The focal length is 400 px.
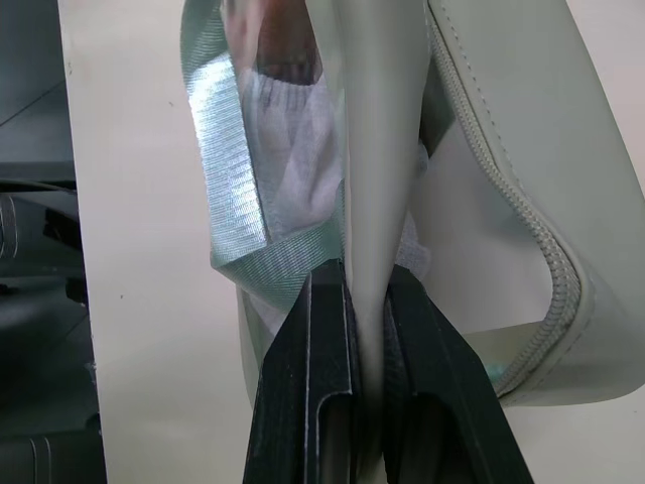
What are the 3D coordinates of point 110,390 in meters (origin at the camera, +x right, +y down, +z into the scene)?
(-0.101, 0.073, 0.191)

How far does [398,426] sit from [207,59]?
0.150 metres

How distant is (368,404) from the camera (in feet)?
0.218

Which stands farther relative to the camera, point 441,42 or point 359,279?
point 441,42

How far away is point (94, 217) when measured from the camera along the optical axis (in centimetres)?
21.5

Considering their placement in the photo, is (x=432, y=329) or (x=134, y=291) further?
(x=134, y=291)

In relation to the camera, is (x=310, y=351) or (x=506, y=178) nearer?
(x=310, y=351)

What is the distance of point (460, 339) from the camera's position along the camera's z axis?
2.53 inches

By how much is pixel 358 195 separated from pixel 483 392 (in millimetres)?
37

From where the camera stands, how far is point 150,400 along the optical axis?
19.3 centimetres

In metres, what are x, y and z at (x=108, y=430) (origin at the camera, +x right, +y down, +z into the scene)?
(-0.099, 0.090, 0.186)

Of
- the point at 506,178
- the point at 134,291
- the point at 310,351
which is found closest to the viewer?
the point at 310,351

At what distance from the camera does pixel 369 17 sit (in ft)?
0.237

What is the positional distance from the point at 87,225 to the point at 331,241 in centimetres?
17.0

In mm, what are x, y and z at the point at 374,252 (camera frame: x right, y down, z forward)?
(10, 2, 70)

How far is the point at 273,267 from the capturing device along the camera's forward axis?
0.110 metres

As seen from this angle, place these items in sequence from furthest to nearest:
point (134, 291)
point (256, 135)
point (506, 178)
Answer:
point (134, 291)
point (256, 135)
point (506, 178)

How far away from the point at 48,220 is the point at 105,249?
31.4 centimetres

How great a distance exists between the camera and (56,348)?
800mm

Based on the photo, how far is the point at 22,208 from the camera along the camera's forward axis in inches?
17.17

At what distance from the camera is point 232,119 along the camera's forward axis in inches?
6.02

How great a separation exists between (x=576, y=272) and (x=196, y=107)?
14.4cm
